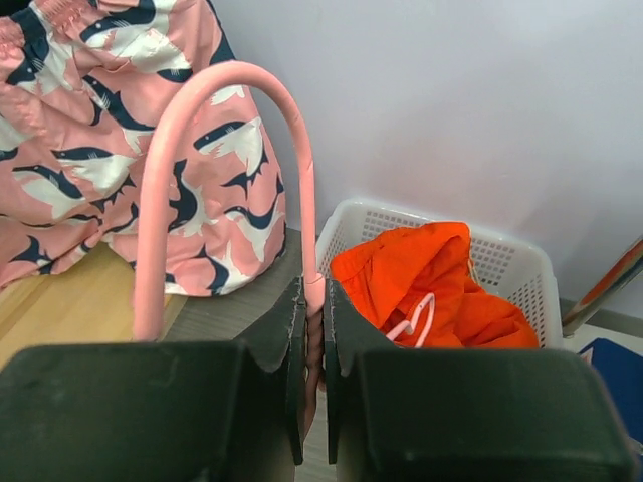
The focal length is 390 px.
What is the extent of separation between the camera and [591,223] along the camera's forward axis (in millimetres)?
578

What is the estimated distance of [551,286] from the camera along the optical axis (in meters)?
0.573

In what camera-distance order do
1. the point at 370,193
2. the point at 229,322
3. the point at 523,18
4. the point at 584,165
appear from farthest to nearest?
the point at 370,193 > the point at 229,322 > the point at 584,165 > the point at 523,18

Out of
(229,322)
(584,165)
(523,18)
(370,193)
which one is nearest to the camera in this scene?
(523,18)

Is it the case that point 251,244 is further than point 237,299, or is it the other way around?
point 237,299

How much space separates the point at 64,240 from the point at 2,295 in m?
0.119

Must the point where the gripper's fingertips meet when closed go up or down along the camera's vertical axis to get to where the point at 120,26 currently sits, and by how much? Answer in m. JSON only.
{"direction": "up", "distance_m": 0.232}

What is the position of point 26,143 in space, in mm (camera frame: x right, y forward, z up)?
(-328, 430, 108)

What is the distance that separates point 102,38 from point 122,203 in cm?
23.0

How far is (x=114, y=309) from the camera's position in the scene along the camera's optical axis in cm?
61.3

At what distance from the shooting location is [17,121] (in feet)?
1.325

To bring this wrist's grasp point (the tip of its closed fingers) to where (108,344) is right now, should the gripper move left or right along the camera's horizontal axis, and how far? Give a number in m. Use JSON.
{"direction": "left", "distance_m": 0.016}

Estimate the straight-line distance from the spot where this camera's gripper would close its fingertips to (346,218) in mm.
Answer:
521

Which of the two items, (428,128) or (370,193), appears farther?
(370,193)

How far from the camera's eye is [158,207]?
7.6cm

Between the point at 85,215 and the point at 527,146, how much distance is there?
62.5 cm

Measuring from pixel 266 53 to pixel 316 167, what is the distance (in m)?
0.191

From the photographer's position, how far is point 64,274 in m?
0.648

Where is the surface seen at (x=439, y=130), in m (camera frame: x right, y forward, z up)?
(0.163, 0.549, 0.155)

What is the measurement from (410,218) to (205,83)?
23.78 inches

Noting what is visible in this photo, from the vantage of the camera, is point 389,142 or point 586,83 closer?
point 586,83

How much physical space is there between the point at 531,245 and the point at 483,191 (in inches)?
4.92

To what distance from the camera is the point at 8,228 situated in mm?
535

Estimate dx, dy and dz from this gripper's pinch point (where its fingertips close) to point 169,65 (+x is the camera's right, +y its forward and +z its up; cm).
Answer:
(-16.8, 28.4, 21.2)

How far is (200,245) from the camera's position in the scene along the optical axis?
1.996 feet

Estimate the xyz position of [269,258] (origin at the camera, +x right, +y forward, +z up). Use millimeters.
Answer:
(-83, 614, -28)

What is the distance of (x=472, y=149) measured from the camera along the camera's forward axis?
1.820 ft
